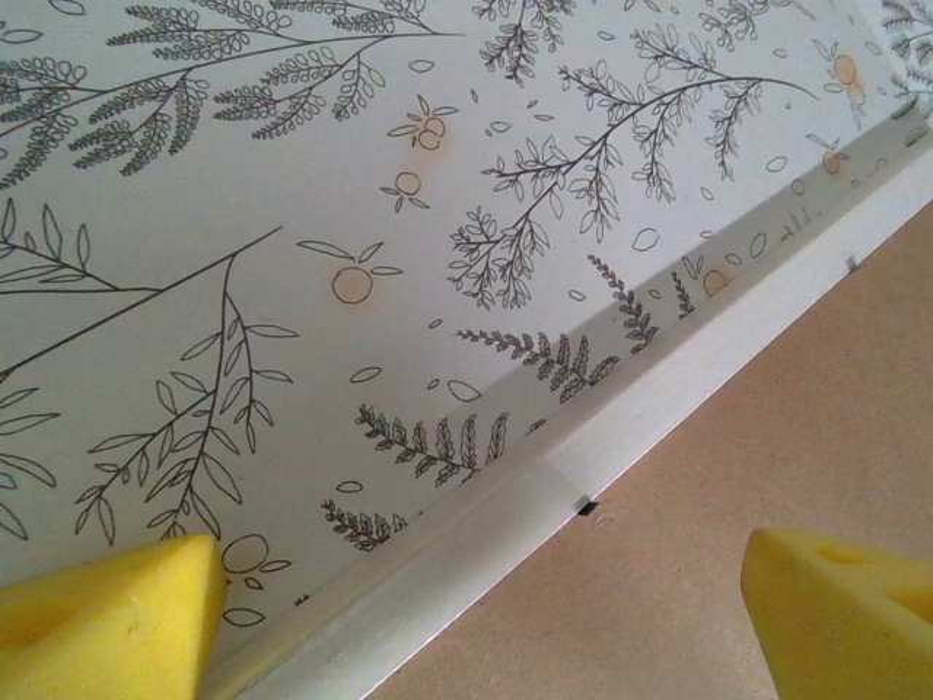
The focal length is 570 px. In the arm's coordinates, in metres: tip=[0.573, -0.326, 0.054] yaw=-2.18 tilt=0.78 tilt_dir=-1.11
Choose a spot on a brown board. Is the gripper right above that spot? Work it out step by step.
Brown board: pixel (758, 438)
Going straight down, the gripper lands at: (436, 545)
Offset right in the picture ≈ 0.099 m
Offset up in the picture ≈ 0.022 m
Picture right, in the arm's axes = (cos(yaw), sin(yaw)) = (cos(-2.18), sin(-2.18)) = (-0.572, -0.820)
Picture up, in the arm's axes = (-sin(yaw), cos(yaw)) = (0.820, -0.572)
Move = offset right × picture right + offset up × picture up = 0.099 × (-0.572, -0.820) + 0.022 × (0.820, -0.572) = (-0.039, -0.094) m
Goal = tip + move = (0.573, -0.326) + (-0.039, -0.094) = (0.534, -0.420) m
Distance to move = √((-0.039)² + (-0.094)²) = 0.102 m
Lined up (within 0.02 m)? 0.102 ≥ 0.02, so no
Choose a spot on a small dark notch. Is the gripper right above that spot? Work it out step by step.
Small dark notch: pixel (582, 505)
Going straight down, the gripper lands at: (436, 545)
Offset right in the picture ≈ 0.035 m
Offset up in the picture ≈ 0.006 m
Picture right, in the arm's axes = (cos(yaw), sin(yaw)) = (cos(-2.18), sin(-2.18)) = (-0.572, -0.820)
Picture up, in the arm's axes = (-sin(yaw), cos(yaw)) = (0.820, -0.572)
Move = offset right × picture right + offset up × picture up = 0.035 × (-0.572, -0.820) + 0.006 × (0.820, -0.572) = (-0.015, -0.032) m
Goal = tip + move = (0.573, -0.326) + (-0.015, -0.032) = (0.558, -0.358) m
Distance to move = √((-0.015)² + (-0.032)²) = 0.035 m
Lined up (within 0.02 m)? 0.035 ≥ 0.02, so no
